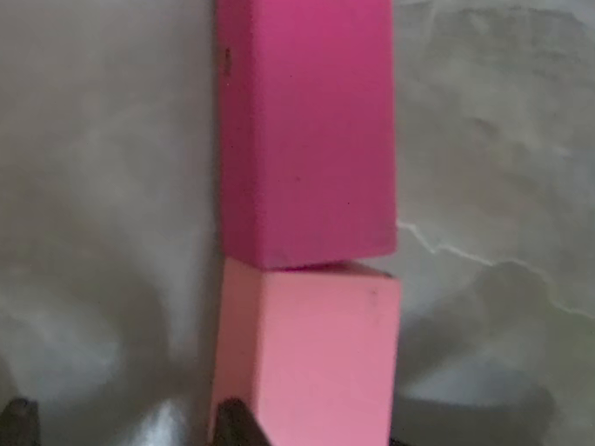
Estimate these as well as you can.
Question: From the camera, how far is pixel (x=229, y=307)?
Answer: 11.1 cm

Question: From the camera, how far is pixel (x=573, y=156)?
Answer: 16.5 cm

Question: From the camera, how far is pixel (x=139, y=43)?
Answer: 9.8 cm

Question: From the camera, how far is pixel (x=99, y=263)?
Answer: 10.0 cm

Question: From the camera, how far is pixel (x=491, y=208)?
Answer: 15.2 cm

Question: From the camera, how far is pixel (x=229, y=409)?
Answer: 9.6 cm

